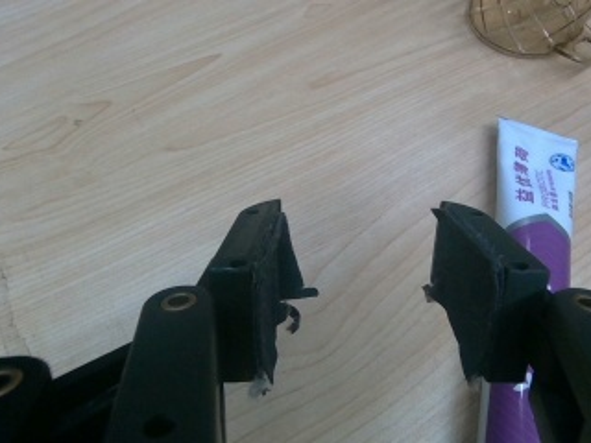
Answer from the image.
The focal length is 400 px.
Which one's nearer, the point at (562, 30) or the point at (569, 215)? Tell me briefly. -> That would be the point at (569, 215).
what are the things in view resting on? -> a light wood-grain surface
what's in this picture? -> a black two-fingered gripper is open over a light wood surface, with a purple and white tube on the right and part of a gold wire and glass-like object in the top corner.
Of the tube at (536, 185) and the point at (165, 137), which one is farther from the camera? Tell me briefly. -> I'd go with the point at (165, 137).
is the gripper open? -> yes, there's a clear gap between its two fingers.
